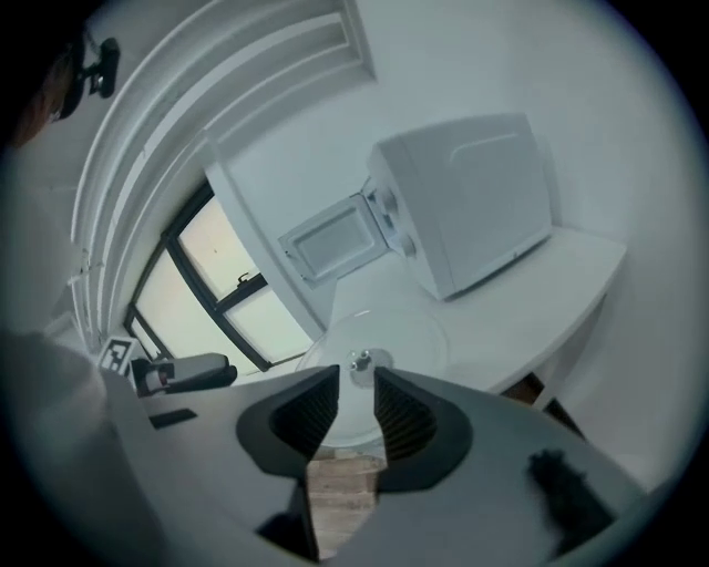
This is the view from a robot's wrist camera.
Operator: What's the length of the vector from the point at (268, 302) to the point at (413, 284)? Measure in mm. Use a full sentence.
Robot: From the point at (268, 302) to the point at (413, 284) it is 1198 mm.
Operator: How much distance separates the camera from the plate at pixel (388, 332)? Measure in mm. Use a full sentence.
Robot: The plate at pixel (388, 332) is at a depth of 270 mm.
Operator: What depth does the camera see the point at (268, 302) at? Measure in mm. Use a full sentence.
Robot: The z-distance from the camera to the point at (268, 302) is 1227 mm.
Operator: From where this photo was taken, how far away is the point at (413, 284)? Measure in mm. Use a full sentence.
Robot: The point at (413, 284) has a depth from the camera of 367 mm.
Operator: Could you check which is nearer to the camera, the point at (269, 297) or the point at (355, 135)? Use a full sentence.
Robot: Of the point at (355, 135) and the point at (269, 297), the one nearer the lens is the point at (355, 135).
